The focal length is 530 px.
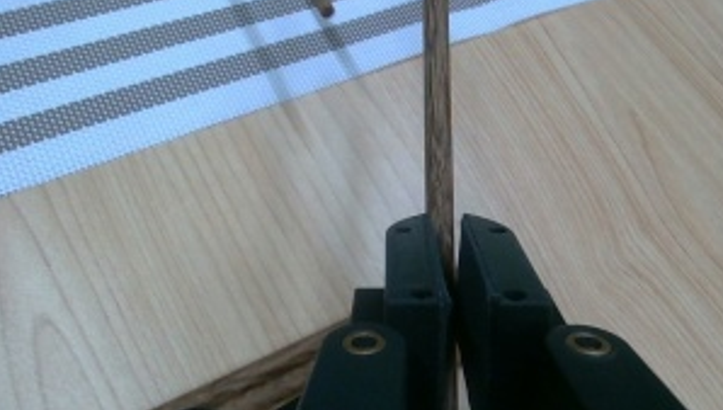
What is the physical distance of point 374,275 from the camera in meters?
0.170

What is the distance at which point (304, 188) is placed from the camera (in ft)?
0.595

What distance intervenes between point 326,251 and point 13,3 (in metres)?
0.144

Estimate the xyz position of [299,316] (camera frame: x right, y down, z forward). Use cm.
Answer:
(-1.9, 3.4, 16.1)

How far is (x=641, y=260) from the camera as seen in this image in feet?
0.607

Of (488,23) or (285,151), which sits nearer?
(285,151)

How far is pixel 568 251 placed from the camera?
0.602ft

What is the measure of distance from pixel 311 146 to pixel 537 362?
130mm

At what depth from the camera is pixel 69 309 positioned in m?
0.155

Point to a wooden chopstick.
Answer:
[437, 117]

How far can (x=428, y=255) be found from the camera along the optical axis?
0.293 feet

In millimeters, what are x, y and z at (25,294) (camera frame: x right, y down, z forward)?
(-96, 26, 155)

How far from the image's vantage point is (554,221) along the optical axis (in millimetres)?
188

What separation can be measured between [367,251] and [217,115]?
0.071 metres

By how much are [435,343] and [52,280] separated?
0.427 ft

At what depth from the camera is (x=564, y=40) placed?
0.749 feet

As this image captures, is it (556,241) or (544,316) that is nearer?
(544,316)

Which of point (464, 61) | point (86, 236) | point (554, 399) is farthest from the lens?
point (464, 61)
